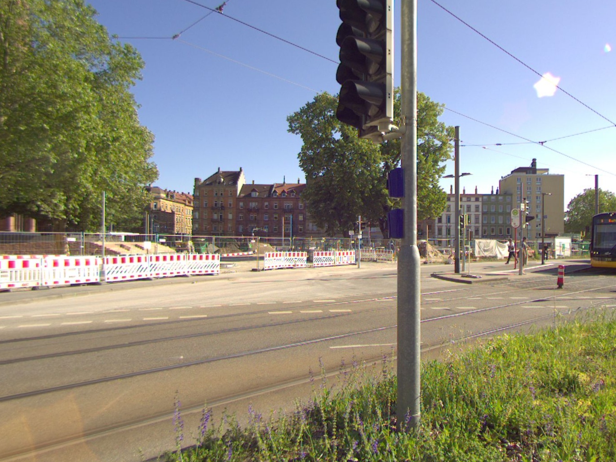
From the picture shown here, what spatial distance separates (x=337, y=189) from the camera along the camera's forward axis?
5132cm

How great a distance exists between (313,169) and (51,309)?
154 ft

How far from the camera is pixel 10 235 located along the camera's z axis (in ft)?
198

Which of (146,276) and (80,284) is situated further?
(146,276)

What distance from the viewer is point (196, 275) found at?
1999 cm

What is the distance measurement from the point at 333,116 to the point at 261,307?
7496 millimetres

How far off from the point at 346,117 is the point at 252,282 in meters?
14.2

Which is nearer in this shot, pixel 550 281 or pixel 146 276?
pixel 550 281

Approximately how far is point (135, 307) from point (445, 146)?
2001 inches

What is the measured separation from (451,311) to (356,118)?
23.7 ft

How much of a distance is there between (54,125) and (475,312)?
24.4 meters

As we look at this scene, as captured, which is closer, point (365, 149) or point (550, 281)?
point (550, 281)

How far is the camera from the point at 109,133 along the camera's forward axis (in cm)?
2840

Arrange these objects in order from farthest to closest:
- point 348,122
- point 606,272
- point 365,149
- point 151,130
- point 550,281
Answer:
point 365,149 → point 151,130 → point 606,272 → point 550,281 → point 348,122

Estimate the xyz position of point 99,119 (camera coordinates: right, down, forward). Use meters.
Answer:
(-12.98, -6.71, 28.85)

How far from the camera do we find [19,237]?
60476 mm

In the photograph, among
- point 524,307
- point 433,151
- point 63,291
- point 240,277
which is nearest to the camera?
point 524,307

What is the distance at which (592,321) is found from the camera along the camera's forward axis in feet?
22.4

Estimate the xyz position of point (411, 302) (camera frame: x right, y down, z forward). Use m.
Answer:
(2.56, 1.70, 10.72)

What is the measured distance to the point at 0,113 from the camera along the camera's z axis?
29.1 meters

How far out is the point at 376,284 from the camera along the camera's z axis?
15.2 metres

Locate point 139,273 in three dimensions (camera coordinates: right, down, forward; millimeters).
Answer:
(-7435, 1803, 20235)

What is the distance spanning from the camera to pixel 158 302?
1139 centimetres
